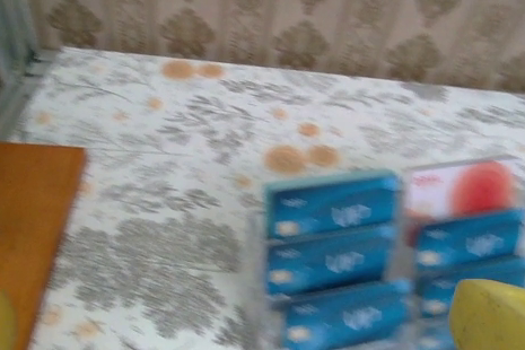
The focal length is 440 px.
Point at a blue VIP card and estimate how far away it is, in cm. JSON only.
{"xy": [356, 200], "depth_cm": 27.9}
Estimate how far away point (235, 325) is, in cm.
32.2
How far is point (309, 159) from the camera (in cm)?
44.5
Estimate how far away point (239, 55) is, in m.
0.563
